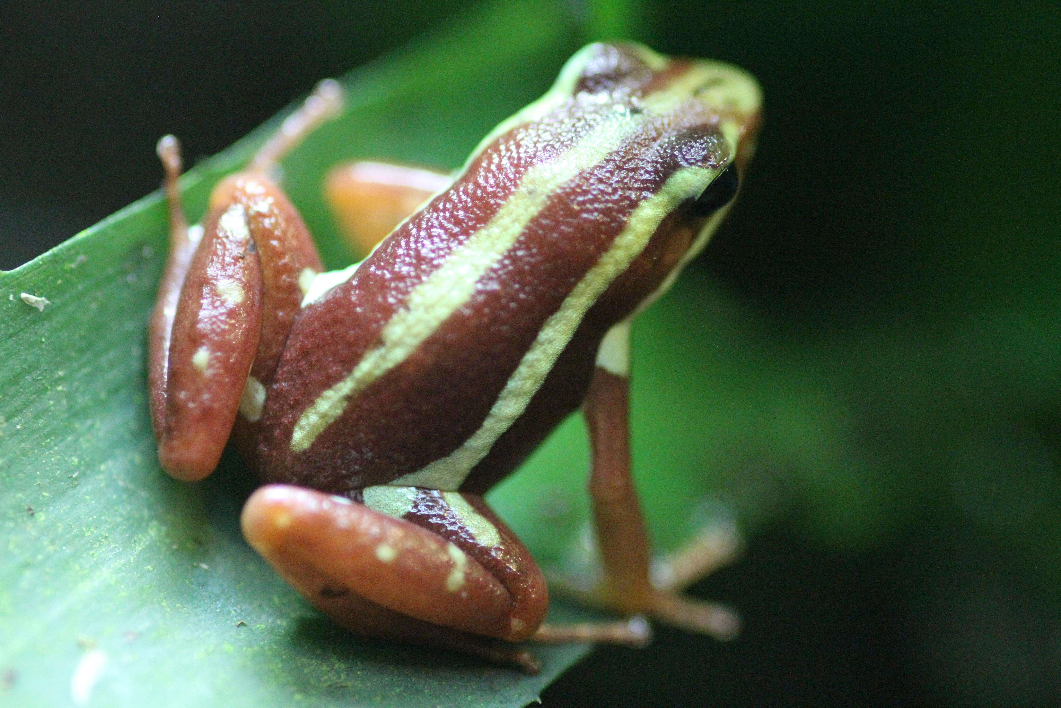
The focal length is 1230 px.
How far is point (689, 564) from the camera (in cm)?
4.7
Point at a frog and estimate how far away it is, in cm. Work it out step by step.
Pixel: (450, 352)
Opposite edges: (263, 556), (717, 64)
Span in pixels = √((717 − 263)² + (556 − 64)²) = 669 px
True span ≈ 2.0 cm
Depth = focal length × true span ÷ span in pixels = 1230 × 2.0 ÷ 669 = 3.7 cm
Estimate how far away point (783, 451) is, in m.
0.048
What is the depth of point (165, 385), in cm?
3.6
